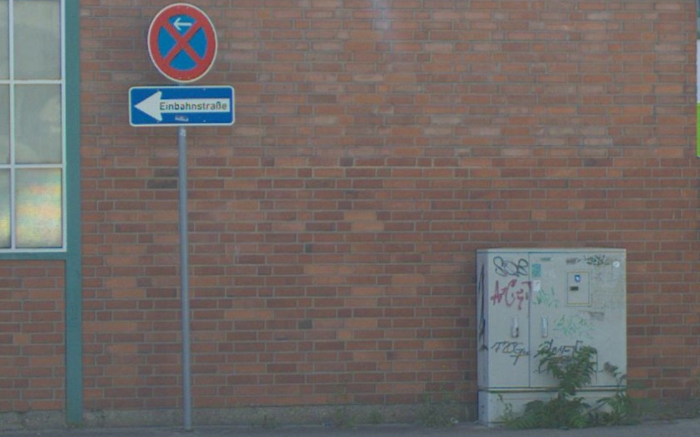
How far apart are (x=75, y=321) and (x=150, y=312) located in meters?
0.58

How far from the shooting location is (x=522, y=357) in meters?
22.3

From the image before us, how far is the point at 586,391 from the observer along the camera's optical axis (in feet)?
73.1

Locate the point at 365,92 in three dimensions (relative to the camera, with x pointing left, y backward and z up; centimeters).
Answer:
(-13, -2257, 97)

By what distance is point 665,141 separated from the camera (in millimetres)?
22992

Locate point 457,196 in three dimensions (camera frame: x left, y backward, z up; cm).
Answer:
(-85, -2269, 18)

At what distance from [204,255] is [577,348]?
2.98m

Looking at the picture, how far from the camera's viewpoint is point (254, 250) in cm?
2238

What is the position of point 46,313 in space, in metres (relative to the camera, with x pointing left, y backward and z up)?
(2.32, -22.13, -0.72)

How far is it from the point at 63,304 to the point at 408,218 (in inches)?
110

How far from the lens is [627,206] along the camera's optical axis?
22.9m

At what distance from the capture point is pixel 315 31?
22.5 metres

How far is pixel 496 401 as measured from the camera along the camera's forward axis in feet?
74.6

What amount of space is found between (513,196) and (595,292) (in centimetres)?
103

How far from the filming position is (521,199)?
2276 cm

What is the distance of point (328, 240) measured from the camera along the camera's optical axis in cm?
2250

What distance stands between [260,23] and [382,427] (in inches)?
129

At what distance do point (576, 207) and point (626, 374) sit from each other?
54.9 inches
